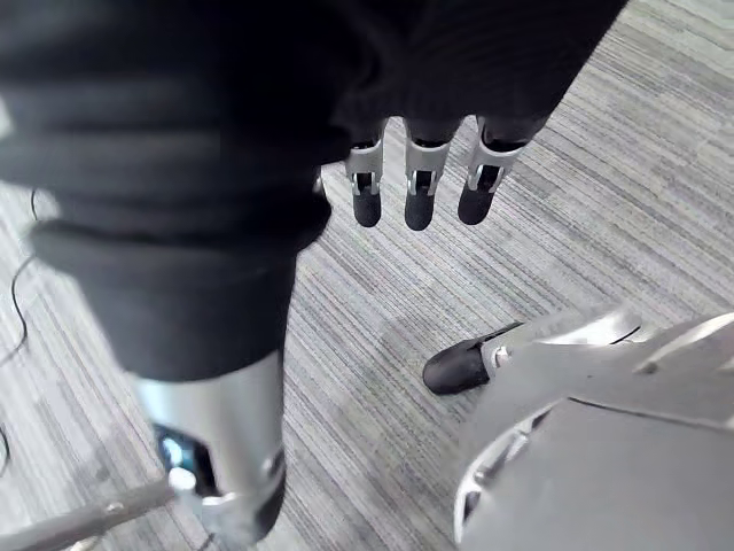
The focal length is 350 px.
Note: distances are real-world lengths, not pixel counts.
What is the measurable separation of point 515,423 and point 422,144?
0.589 feet

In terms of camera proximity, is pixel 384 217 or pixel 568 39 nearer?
pixel 568 39

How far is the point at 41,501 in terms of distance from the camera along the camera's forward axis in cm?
65.3

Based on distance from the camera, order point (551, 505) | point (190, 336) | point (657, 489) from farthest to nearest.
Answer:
point (551, 505)
point (657, 489)
point (190, 336)

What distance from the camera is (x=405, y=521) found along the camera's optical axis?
0.504 metres

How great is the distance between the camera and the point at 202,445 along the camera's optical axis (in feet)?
0.255

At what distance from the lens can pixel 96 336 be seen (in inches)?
27.56

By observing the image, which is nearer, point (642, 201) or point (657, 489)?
point (657, 489)

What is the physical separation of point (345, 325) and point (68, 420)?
583 millimetres

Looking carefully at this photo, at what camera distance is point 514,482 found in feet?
0.609

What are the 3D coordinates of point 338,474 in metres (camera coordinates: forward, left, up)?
(0.539, 0.029, -0.287)

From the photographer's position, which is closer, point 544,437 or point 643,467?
point 643,467

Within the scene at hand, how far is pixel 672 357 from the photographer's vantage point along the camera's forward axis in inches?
7.03

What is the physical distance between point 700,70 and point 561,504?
0.752 m

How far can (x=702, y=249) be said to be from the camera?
0.495 m

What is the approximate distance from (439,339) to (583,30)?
51.3 centimetres

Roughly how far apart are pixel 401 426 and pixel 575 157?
0.512 metres

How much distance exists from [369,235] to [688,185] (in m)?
0.491

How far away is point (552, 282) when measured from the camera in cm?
53.4

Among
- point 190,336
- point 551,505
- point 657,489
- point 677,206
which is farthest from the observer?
point 677,206

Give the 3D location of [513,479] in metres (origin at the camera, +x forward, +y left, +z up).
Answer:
(0.188, -0.084, -0.103)

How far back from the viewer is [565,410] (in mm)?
195

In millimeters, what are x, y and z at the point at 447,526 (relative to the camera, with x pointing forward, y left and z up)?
(491, -127, -335)
